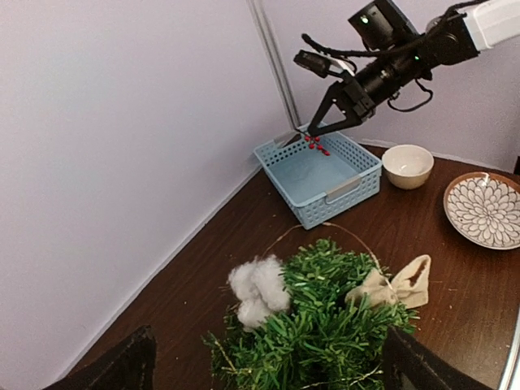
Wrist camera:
Should a rope on the beige bow be pulled leftwards to centre it in the frame? -> yes
If the beige bow were moved to the other side of the white cotton tuft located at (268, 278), which way would it travel in the picture, right or left? -> left
